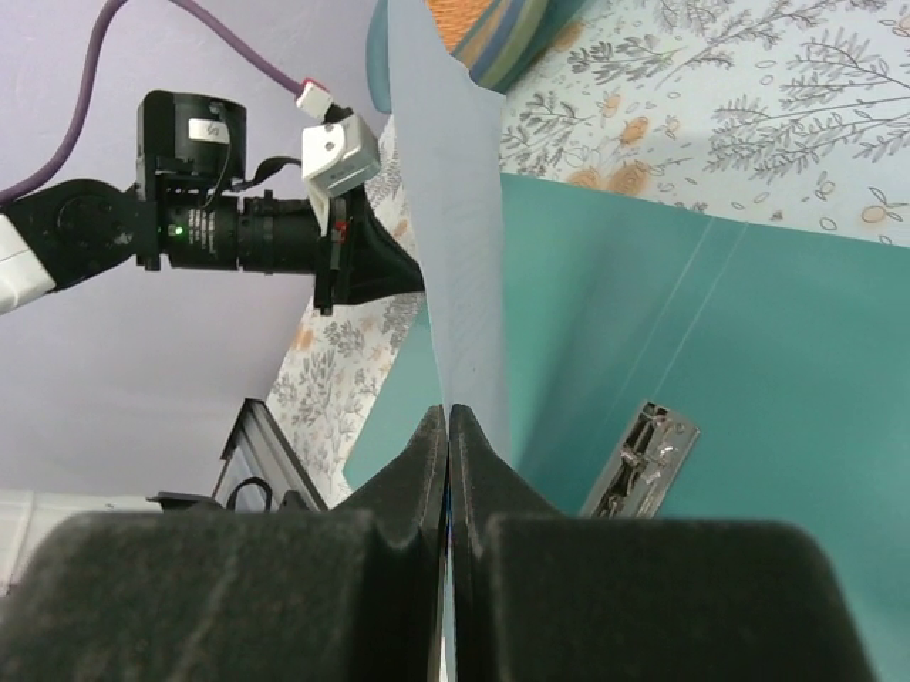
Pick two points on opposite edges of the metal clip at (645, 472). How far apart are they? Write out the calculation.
Actual size ≈ 3.2 cm
Edge pixels: (612, 454), (668, 485)
Apparent size = √((668 − 612)² + (485 − 454)²) = 64 px
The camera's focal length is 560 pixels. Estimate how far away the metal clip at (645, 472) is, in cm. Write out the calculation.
Depth = focal length × actual size / apparent size = 560 × 3.2 / 64 = 28.0 cm
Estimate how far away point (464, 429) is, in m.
0.120
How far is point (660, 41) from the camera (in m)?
0.375
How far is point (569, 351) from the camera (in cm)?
35.6
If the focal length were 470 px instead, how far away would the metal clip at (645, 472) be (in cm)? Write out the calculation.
Depth = focal length × actual size / apparent size = 470 × 3.2 / 64 = 23.5 cm
